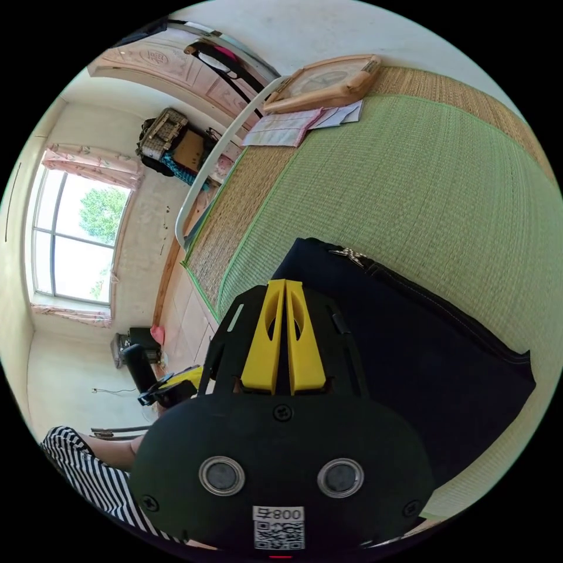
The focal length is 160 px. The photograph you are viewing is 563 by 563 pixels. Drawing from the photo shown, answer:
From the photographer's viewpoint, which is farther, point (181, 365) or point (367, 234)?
point (181, 365)

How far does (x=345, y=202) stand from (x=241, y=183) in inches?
16.35

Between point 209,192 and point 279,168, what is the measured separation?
2.332m

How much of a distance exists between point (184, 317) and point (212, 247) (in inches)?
87.18

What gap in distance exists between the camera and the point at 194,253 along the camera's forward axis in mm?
634

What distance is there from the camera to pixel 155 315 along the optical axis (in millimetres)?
3123

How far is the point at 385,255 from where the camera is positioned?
23.6 cm

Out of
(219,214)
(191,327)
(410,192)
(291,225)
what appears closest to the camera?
(410,192)

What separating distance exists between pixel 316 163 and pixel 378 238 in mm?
256

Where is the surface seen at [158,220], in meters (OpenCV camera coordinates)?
(-2.273, -1.198, 2.322)

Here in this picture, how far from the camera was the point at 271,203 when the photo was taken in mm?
406

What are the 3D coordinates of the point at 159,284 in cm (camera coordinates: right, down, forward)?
(-263.6, -5.3, 292.4)

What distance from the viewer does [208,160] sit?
0.527 meters

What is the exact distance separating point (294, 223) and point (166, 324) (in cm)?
358.8

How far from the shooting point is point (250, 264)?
41.5cm

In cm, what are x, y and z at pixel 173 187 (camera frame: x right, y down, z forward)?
(-192.5, -174.5, 218.7)

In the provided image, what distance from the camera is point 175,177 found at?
6.803 ft

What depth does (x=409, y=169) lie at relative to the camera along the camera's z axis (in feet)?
0.679

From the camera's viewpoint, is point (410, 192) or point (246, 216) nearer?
point (410, 192)

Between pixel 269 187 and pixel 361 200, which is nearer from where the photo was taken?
pixel 361 200

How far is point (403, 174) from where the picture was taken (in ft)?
0.706

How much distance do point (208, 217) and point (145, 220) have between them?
276.2 cm

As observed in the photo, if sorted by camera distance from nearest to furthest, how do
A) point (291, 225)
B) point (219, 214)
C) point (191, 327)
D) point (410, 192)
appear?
1. point (410, 192)
2. point (291, 225)
3. point (219, 214)
4. point (191, 327)
